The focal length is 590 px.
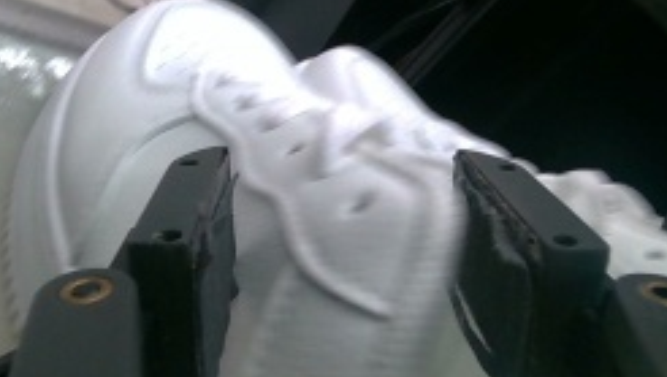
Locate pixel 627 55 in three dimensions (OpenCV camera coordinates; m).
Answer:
(0.594, -0.268, 1.224)

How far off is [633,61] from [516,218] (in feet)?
4.25

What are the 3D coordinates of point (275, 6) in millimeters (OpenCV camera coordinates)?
(-181, -553, 1806)

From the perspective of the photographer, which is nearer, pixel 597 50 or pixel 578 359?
pixel 578 359

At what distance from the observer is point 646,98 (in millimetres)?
1203

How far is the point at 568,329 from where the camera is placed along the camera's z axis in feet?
0.25

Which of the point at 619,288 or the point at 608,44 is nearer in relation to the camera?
the point at 619,288

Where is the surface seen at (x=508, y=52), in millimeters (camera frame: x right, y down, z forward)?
(411, -319, 1419)

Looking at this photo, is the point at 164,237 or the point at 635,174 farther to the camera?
the point at 635,174

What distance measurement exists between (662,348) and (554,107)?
1387 millimetres

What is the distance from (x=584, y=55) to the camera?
1.29m

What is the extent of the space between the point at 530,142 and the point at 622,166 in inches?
8.52

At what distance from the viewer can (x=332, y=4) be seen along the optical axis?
1635 mm

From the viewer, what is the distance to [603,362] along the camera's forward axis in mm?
72

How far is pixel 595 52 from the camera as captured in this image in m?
1.28

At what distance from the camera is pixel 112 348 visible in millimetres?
61

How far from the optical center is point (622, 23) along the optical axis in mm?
1229

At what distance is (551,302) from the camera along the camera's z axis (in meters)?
0.07

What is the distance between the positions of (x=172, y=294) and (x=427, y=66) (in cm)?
144.4

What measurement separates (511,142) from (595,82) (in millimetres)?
231

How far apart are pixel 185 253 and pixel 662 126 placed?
4.249ft
